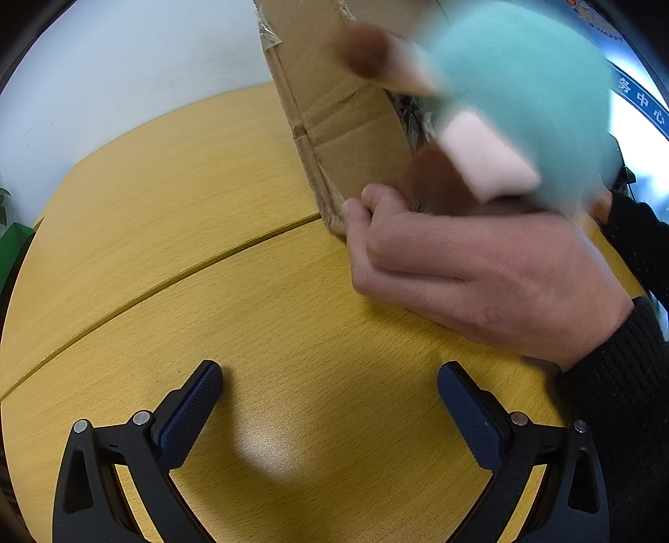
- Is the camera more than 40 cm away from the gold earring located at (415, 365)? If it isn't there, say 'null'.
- null
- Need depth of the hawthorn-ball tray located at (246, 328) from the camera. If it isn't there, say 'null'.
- null
- What is the distance between the camera and the spot at (197, 430)?
- Close to 7.9 cm.
- Camera distance of the table located at (166, 234)? If it isn't there, say 'null'.
- The depth is 18.1 cm.
